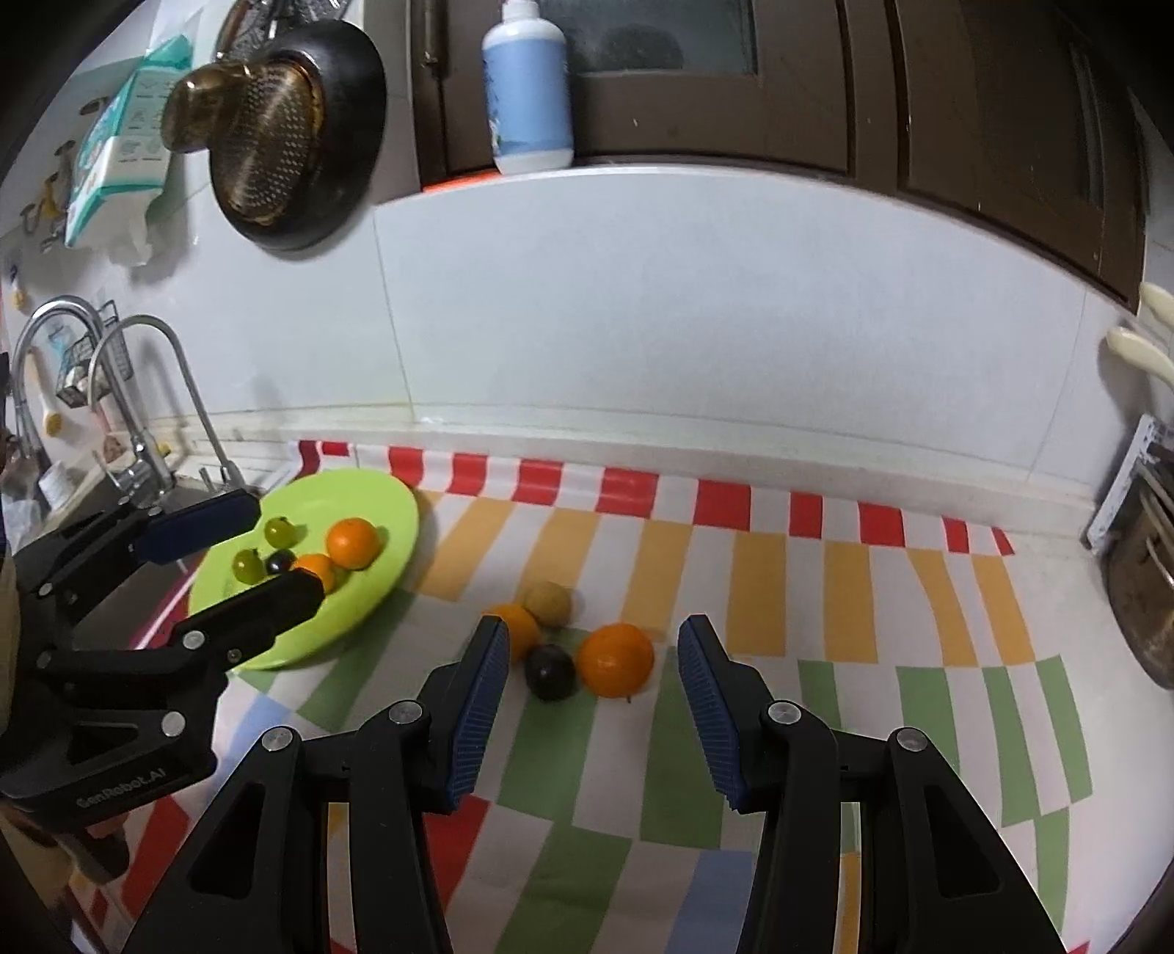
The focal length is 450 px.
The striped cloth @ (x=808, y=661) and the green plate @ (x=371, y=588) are 27.6 centimetres apart.
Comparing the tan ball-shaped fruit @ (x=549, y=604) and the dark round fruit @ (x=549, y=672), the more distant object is the tan ball-shaped fruit.
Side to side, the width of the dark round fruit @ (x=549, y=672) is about 2.6 centimetres.
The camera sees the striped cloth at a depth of 23.0 centimetres.
